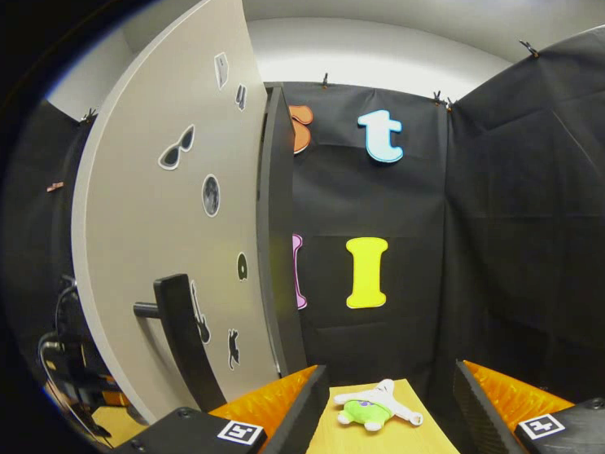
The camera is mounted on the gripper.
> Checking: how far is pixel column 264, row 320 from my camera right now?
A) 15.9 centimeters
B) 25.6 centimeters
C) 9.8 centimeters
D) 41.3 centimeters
D
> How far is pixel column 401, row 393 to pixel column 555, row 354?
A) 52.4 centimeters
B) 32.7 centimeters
A
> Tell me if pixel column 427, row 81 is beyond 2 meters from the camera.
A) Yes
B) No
B
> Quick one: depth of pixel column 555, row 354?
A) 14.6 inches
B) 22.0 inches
A
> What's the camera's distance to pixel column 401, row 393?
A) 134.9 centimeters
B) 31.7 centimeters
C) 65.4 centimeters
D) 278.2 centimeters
C
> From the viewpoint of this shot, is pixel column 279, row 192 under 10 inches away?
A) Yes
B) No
B
